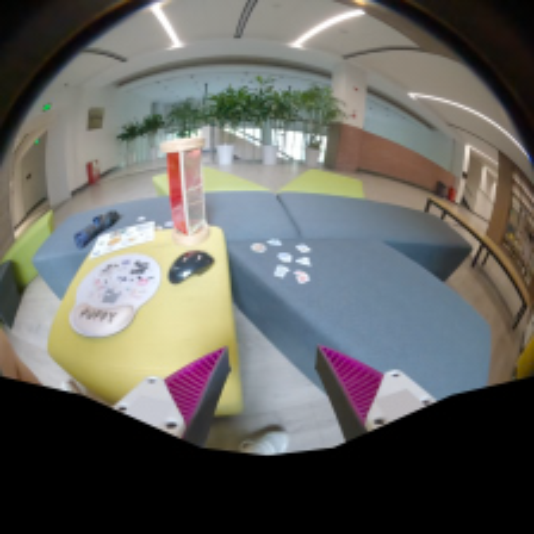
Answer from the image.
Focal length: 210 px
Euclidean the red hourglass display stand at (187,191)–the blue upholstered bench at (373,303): 465mm.
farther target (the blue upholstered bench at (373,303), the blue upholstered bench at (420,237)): The blue upholstered bench at (420,237).
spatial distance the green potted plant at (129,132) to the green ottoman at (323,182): 6382mm.
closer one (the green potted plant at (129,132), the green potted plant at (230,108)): The green potted plant at (230,108).
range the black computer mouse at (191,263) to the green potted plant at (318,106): 4391mm.
